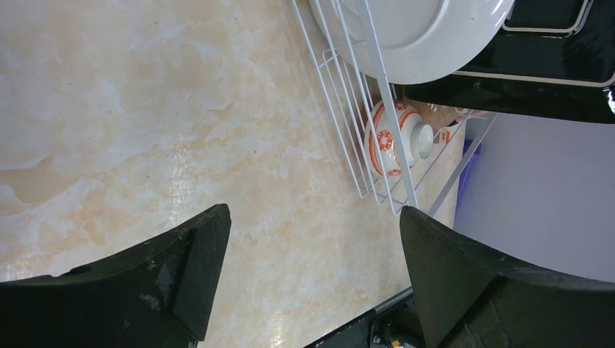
I want to know the distance between the gripper fingertips and the white plate at (x=434, y=32).
(A) 11.4 cm (B) 20.7 cm (C) 3.5 cm (D) 6.3 cm
=> B
